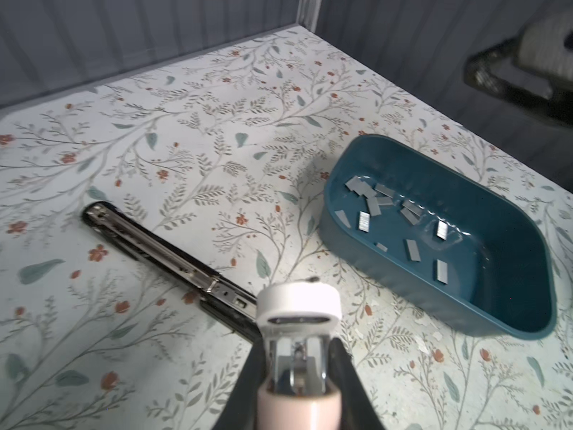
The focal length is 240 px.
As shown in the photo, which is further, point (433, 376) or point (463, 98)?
point (463, 98)

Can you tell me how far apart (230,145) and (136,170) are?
12.1 cm

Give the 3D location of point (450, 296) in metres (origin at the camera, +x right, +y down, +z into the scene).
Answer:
(0.147, 0.068, 0.210)

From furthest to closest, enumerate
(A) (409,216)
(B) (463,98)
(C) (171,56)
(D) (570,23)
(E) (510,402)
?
(B) (463,98), (C) (171,56), (A) (409,216), (E) (510,402), (D) (570,23)

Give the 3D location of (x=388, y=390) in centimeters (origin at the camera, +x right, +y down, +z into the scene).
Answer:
(9.5, 15.2, 22.0)

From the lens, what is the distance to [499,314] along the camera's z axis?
0.834 ft

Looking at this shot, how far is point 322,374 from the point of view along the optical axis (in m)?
0.07

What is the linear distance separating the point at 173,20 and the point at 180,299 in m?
0.46

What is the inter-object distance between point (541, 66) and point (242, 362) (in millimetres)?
262

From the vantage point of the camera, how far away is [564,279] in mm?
321

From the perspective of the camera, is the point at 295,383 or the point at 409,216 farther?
the point at 409,216

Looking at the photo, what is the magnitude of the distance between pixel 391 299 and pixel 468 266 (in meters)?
0.13

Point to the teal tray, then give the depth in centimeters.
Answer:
(502, 261), 29.3 centimeters

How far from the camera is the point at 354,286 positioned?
0.881 feet

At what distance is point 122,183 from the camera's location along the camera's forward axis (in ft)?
0.96

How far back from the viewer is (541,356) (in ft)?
0.85

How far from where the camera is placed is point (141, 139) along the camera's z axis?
33.1 centimetres

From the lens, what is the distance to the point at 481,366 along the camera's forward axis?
0.24 metres
